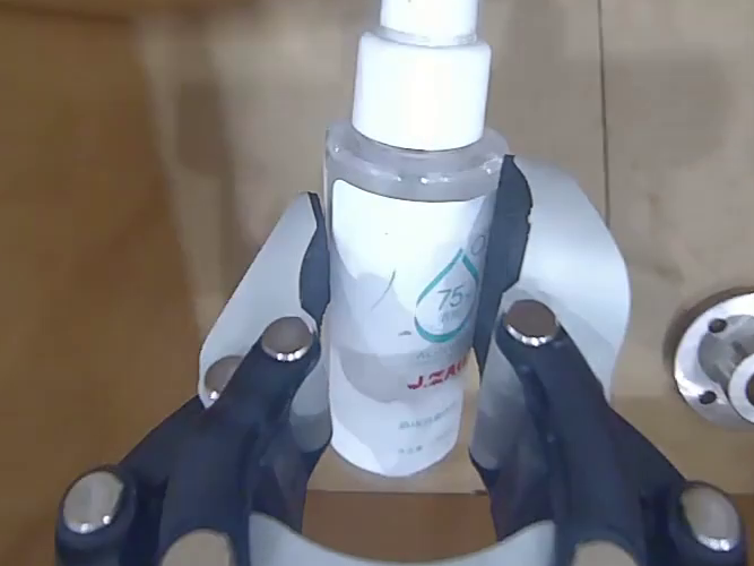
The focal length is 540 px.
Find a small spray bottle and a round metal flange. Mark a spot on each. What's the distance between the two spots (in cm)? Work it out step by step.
Small spray bottle: at (418, 79), depth ≈ 10.2 cm
Round metal flange: at (753, 360), depth ≈ 17.9 cm
Difference in the image plane ≈ 13.8 cm
Depth difference = 17.9 - 10.2 = 7.7 cm
Straight-line distance = sqrt(difference in the image plane^2 + depth difference^2) = sqrt(13.8^2 + 7.7^2) = 15.8 cm
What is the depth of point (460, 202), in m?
0.109
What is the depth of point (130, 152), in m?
0.216
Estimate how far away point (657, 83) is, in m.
0.185
